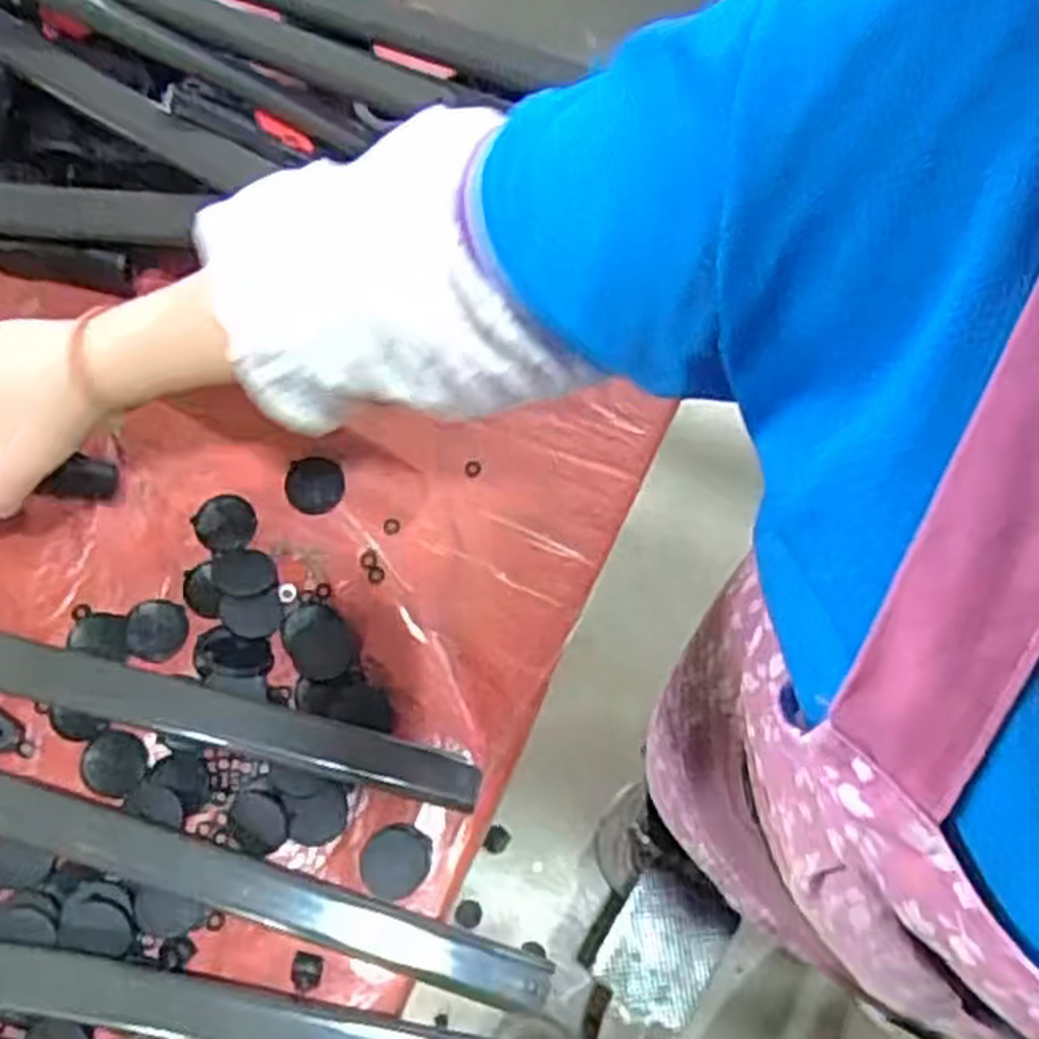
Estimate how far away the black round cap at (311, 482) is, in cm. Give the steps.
Edges: (284, 486), (345, 486)
True size ~ 3.6 cm
Size in the image = 345 - 284 = 61 px
Focal length ~ 990 px
Depth = focal length * true size / size in the image = 990 * 3.6 / 61 = 58.4 cm
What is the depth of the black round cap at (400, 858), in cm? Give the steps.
Edges: (395, 823), (395, 902)
True size ~ 4.1 cm
Size in the image = 902 - 823 = 79 px
Depth = focal length * true size / size in the image = 990 * 4.1 / 79 = 51.4 cm
